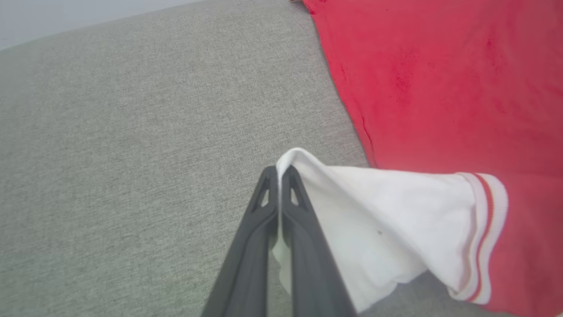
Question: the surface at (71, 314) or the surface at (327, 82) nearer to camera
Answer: The surface at (71, 314)

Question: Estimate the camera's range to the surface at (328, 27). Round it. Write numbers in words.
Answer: Ten inches

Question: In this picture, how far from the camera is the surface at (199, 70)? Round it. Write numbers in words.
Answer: Nine inches

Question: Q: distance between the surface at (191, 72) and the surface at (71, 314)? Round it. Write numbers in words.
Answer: Eight inches

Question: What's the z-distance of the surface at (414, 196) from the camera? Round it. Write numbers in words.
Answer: Four inches

